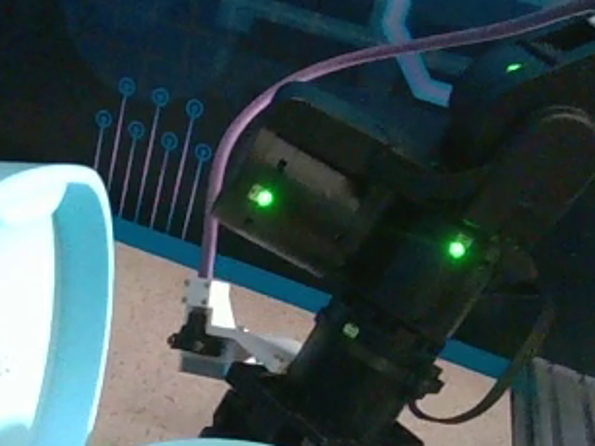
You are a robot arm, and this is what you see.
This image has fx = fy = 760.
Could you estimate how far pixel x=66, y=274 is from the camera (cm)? 9 centimetres
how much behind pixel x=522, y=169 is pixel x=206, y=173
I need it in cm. 46 centimetres
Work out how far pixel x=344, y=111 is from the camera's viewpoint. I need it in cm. 34 centimetres
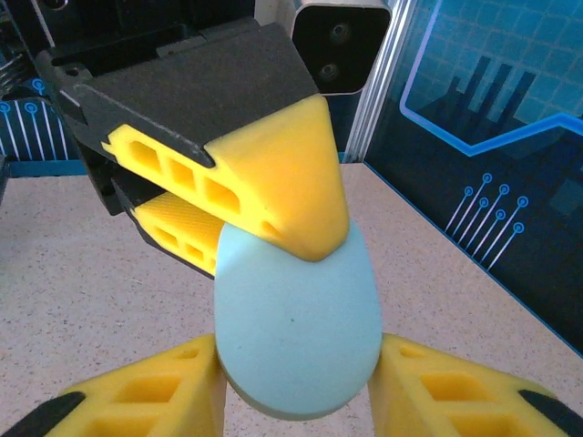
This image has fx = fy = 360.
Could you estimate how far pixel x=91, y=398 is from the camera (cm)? 6 centimetres
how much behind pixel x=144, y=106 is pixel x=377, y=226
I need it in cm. 58 centimetres
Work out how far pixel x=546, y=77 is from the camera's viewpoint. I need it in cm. 52 centimetres
